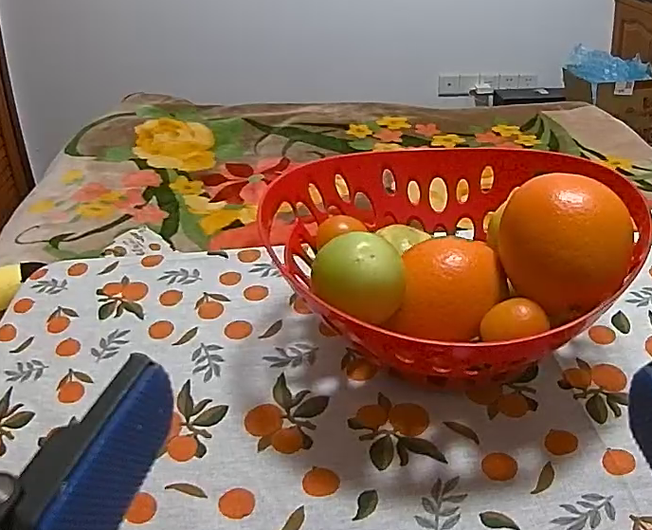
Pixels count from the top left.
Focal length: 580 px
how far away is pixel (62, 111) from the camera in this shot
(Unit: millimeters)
2220mm
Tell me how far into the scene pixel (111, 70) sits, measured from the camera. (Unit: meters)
2.143m
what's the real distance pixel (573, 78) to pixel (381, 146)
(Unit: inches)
40.4in
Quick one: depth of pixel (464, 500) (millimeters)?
293mm
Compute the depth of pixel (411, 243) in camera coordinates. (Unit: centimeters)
40.0cm
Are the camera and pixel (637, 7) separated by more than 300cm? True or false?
False
